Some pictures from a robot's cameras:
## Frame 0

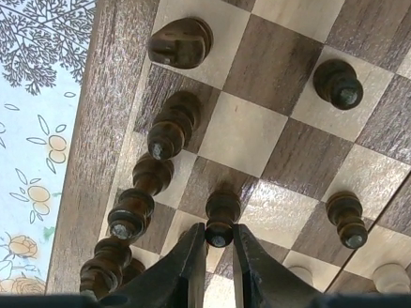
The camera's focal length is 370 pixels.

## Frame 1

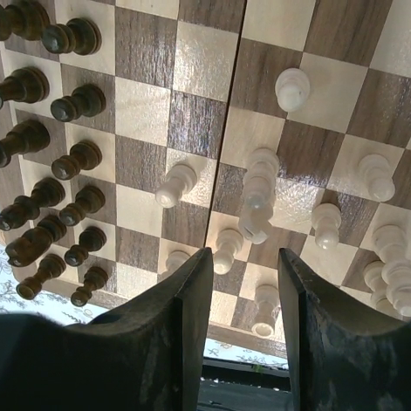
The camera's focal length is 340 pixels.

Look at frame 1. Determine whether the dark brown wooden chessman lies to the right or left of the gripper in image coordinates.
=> Left
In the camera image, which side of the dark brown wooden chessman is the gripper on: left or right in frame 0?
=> Left
